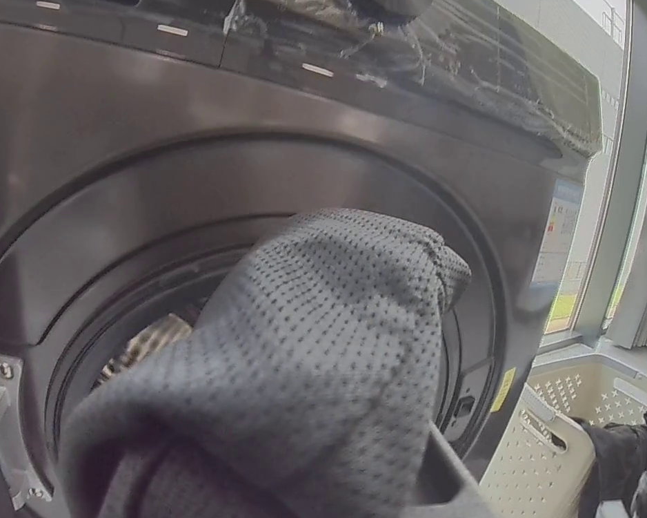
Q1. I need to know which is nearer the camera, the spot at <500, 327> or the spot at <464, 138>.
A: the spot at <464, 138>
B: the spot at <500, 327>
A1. A

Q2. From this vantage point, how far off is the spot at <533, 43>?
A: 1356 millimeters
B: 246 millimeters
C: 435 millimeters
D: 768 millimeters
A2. B

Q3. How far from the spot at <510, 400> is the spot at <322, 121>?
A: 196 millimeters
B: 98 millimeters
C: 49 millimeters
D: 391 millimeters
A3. D

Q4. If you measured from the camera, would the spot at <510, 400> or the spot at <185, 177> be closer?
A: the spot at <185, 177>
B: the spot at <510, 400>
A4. A

